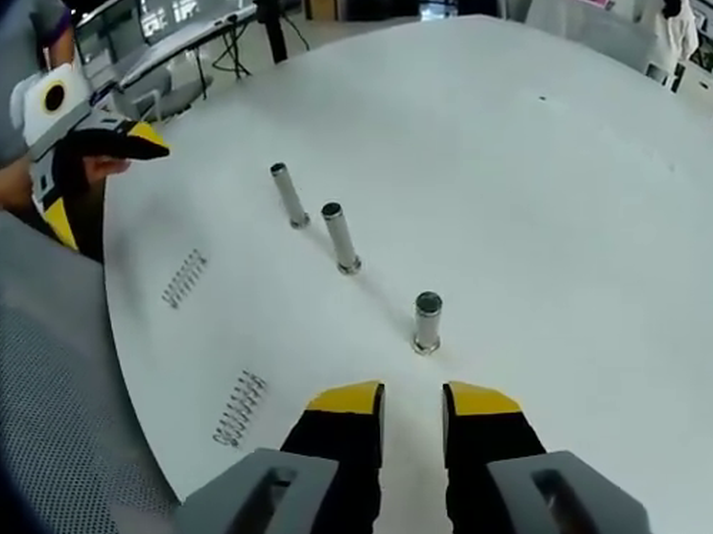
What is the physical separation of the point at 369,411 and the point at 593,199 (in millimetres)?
267

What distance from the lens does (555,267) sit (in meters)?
0.18

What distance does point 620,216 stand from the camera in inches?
7.62

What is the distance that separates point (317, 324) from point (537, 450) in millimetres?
149

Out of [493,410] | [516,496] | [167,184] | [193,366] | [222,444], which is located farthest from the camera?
[167,184]

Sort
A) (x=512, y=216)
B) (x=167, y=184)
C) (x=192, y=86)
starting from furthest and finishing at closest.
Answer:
(x=192, y=86)
(x=167, y=184)
(x=512, y=216)

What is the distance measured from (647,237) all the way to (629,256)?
0.04 m

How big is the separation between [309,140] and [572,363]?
1.049 feet

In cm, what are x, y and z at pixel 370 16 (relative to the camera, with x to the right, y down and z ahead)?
(4.7, -388.9, 352.8)

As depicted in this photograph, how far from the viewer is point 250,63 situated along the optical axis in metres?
2.50

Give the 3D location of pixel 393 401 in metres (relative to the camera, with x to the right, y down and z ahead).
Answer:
(0.019, 0.075, 0.156)

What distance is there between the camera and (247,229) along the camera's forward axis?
249 mm

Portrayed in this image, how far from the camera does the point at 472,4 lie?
2.93 metres

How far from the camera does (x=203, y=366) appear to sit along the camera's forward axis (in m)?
0.18

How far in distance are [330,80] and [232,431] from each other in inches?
18.63

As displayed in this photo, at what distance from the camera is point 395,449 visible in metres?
0.14

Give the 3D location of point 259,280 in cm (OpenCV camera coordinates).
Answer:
(-7.2, 1.0, 21.6)

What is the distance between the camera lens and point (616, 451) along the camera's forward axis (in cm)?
10.3

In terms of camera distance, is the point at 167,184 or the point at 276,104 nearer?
the point at 167,184

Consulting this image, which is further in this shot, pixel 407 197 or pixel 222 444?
pixel 407 197

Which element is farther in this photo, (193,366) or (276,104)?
(276,104)

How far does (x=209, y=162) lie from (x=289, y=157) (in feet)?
0.39

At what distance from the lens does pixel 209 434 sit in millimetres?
157
